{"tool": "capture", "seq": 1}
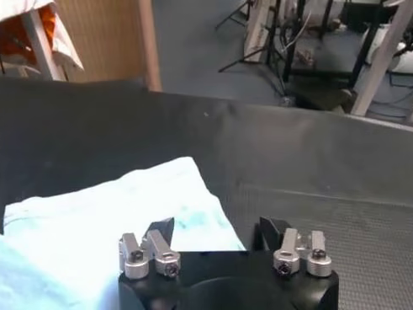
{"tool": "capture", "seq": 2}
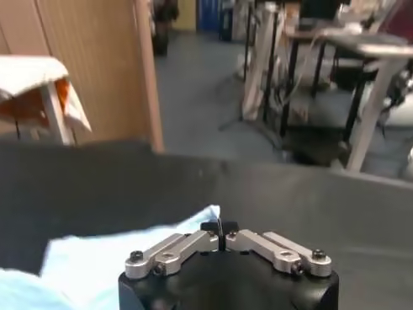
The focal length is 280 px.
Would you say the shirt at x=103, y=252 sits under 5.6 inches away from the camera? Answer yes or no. No
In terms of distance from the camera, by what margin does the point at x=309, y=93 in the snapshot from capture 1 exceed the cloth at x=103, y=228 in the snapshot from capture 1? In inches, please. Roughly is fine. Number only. 67
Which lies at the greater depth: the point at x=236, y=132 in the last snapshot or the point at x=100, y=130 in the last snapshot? point at x=236, y=132 in the last snapshot
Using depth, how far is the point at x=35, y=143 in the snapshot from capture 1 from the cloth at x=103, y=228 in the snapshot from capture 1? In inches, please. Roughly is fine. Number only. 5
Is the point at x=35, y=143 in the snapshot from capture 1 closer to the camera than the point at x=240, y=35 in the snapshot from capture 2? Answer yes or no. Yes
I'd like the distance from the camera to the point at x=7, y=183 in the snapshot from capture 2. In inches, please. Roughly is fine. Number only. 14
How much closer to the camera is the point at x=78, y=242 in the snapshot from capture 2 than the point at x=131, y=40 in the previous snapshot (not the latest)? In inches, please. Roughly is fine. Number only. 58
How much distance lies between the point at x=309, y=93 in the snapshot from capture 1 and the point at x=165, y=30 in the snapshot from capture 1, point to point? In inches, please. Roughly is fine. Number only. 68
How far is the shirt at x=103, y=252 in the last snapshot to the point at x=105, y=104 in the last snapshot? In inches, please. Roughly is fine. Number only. 66
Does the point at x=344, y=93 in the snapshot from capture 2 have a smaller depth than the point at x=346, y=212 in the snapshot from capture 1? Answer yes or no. No
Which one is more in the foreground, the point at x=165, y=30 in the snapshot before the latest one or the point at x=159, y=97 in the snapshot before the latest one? point at x=159, y=97 in the snapshot before the latest one
